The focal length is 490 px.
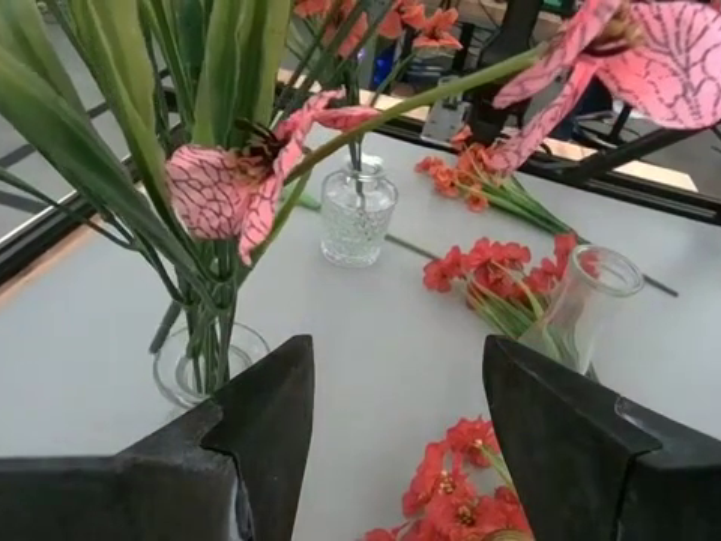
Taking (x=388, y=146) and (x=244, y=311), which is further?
(x=388, y=146)

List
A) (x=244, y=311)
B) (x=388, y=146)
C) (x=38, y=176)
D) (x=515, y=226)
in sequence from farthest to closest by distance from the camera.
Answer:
(x=38, y=176) → (x=388, y=146) → (x=515, y=226) → (x=244, y=311)

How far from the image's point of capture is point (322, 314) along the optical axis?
44.0cm

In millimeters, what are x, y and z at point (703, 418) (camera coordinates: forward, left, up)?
(417, -295, -127)

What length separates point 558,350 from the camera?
13.67 inches

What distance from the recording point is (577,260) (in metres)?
0.318

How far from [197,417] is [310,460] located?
0.287 meters

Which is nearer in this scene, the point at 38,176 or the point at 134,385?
the point at 134,385

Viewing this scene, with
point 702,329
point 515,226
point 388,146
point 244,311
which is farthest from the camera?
point 388,146

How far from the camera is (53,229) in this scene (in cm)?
45.2

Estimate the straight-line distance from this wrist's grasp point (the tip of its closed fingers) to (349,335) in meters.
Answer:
0.319

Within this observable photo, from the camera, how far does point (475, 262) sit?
469 mm

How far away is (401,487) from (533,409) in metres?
0.277

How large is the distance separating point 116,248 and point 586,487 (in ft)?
1.563

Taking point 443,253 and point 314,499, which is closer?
point 314,499

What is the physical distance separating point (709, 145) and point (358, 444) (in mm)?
4091

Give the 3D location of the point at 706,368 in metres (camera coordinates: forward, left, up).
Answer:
(0.462, -0.330, -0.094)

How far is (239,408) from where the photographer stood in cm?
7.1

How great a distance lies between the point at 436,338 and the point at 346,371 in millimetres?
93

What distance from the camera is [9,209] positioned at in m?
1.873

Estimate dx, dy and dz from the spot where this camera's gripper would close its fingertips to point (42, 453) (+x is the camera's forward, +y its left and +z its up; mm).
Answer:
(197, 213, -97)

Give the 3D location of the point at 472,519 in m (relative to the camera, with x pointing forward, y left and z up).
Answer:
(0.305, -0.071, -0.157)

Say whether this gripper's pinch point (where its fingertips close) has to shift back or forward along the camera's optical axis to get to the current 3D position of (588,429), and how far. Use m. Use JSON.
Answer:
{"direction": "back", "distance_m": 0.043}

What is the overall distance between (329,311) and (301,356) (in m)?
0.353

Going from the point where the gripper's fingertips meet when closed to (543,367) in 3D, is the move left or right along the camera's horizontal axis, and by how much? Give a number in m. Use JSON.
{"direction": "right", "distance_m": 0.024}

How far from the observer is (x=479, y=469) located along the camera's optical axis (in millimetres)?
347

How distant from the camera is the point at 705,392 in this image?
1.438 ft
